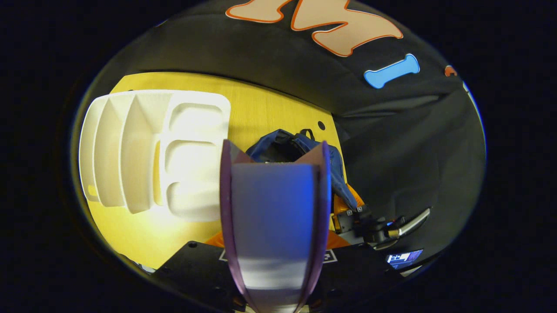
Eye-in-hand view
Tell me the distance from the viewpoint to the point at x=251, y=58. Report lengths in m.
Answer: About 0.288 m from the camera.
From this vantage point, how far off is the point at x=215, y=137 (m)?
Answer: That's 0.221 m.
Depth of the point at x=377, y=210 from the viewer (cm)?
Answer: Roughly 78.0 cm.
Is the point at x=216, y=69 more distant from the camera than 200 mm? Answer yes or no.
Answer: yes
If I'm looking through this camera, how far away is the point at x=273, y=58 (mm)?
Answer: That's 292 mm.
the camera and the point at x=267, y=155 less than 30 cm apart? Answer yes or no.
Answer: no
